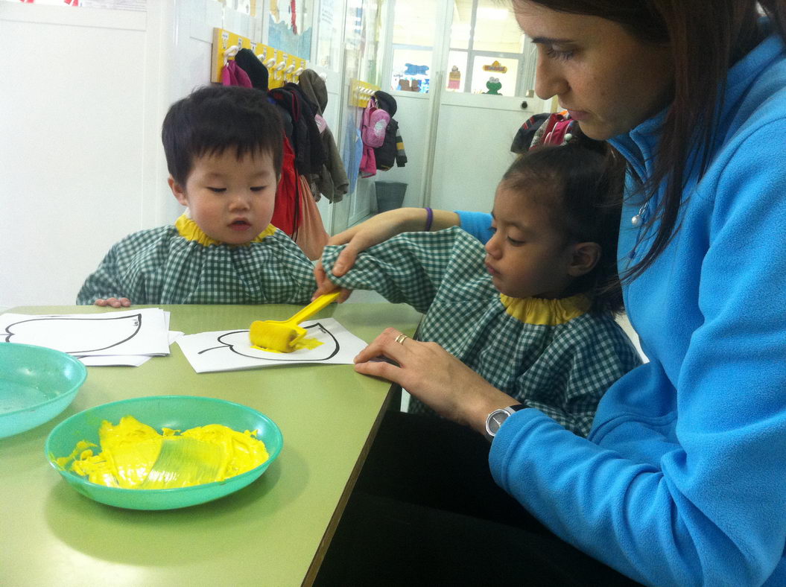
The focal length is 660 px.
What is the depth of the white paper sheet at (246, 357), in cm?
92.8
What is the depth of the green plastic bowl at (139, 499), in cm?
61.8
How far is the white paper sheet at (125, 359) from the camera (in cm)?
83.2
